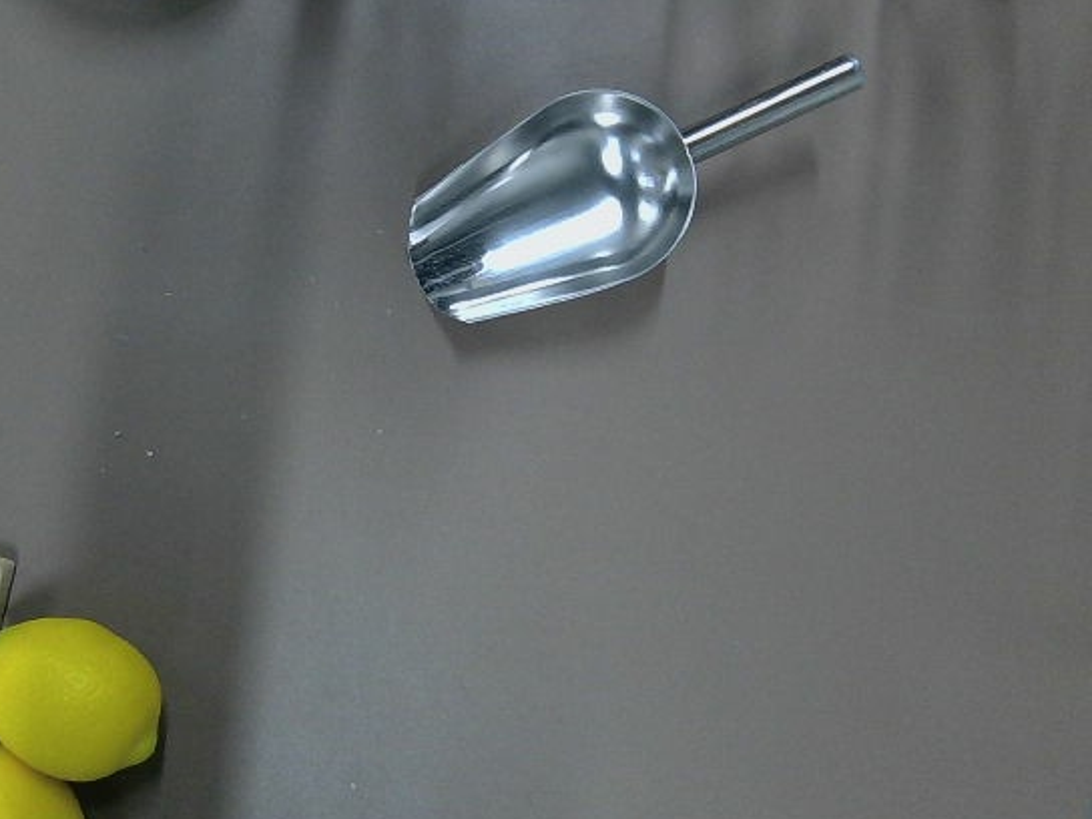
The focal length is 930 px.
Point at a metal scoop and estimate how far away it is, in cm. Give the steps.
Location: (577, 201)
Opposite edges: (587, 90), (679, 238)
Size in pixels = sqrt((679 - 587)^2 + (238 - 90)^2) = 174 px
True size ≈ 8.7 cm
Distance = focal length * true size / size in pixels = 930 * 8.7 / 174 = 46.5 cm
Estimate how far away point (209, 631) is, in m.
0.477
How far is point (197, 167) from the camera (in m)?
0.491
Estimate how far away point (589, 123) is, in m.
0.471
